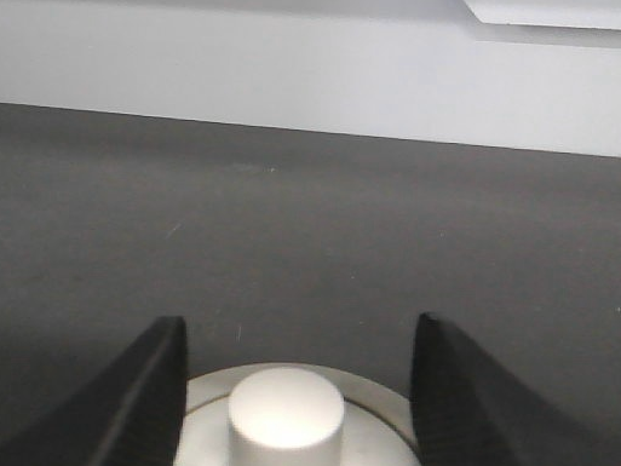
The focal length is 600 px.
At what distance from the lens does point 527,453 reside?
0.251 feet

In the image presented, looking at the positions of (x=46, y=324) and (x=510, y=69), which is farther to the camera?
(x=510, y=69)

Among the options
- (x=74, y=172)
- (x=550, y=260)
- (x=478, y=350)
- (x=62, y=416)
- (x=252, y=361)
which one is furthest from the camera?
(x=74, y=172)

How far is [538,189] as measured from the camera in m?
0.54

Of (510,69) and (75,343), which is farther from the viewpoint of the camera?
(510,69)

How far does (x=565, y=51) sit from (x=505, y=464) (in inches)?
24.21

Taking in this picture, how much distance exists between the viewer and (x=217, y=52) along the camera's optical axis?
67.4 centimetres

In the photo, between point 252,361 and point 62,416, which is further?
point 252,361

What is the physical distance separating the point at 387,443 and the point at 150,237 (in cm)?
31.2

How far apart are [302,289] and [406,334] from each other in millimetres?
70

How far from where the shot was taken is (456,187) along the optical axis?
538 millimetres

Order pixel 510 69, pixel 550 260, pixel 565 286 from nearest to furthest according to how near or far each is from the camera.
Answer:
1. pixel 565 286
2. pixel 550 260
3. pixel 510 69

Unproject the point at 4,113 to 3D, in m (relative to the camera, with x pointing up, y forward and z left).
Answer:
(0.142, 0.702, 0.362)

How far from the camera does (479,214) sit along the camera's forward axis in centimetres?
48.0

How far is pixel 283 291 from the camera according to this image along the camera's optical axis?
0.36 metres

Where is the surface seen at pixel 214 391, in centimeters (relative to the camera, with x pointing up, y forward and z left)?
(-3.8, 14.4, 2.3)

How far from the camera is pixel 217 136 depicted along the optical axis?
65.2cm

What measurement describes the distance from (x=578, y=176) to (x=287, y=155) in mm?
280

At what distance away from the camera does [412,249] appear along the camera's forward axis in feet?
1.37

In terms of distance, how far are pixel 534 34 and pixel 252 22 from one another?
29.5 cm

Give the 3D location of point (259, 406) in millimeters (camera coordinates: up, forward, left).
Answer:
(-34, 120, 10)

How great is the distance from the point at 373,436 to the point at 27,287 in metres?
0.28

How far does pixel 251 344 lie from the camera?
30.8 centimetres
